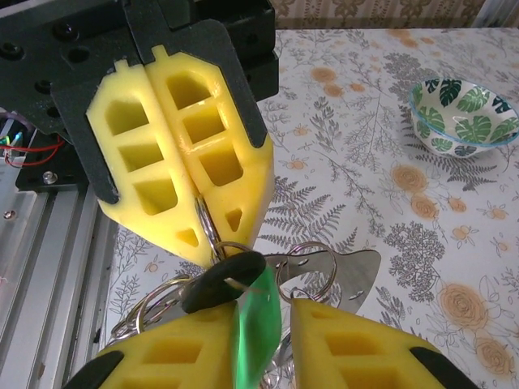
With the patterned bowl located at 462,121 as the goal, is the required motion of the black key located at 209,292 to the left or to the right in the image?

right

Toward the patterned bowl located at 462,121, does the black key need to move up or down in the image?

up

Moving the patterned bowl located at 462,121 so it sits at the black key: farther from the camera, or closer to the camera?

closer

